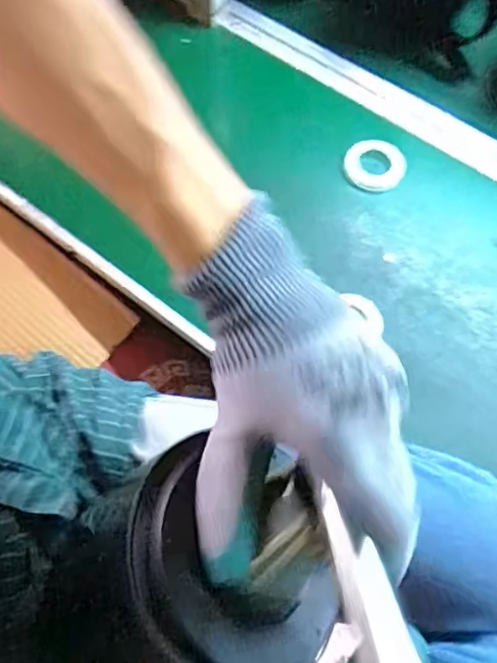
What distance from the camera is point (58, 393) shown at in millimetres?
443

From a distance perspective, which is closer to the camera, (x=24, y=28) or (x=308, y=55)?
(x=24, y=28)

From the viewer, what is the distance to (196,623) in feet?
0.886

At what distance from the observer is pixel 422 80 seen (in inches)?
27.56

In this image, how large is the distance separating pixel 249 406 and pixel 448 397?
12.60 inches

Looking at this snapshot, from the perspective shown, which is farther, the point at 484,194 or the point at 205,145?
the point at 484,194

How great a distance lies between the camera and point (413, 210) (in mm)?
604

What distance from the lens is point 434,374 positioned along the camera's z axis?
53.4 cm

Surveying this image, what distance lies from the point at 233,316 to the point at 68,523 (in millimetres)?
193

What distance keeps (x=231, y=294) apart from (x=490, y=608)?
0.828 ft

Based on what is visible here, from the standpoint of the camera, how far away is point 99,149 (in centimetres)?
25.4

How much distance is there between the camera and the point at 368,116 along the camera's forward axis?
636 mm

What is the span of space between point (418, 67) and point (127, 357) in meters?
0.480

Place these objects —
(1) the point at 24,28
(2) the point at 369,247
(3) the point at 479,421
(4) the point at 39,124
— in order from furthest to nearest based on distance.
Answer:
(2) the point at 369,247 > (3) the point at 479,421 > (4) the point at 39,124 > (1) the point at 24,28

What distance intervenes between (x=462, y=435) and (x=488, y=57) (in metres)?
0.441

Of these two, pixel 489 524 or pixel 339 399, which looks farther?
pixel 489 524

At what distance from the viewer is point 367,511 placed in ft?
0.779

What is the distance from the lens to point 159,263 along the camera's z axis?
79.7 cm

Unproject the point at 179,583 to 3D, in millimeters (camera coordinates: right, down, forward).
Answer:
(-33, 118, 276)

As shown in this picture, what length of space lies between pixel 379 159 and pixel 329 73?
13.2 centimetres

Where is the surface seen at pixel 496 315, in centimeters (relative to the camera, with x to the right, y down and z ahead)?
(23.7, -1.5, 56.7)

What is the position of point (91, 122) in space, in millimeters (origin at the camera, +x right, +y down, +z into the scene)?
(-68, -91, 249)

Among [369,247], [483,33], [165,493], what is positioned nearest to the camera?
[165,493]
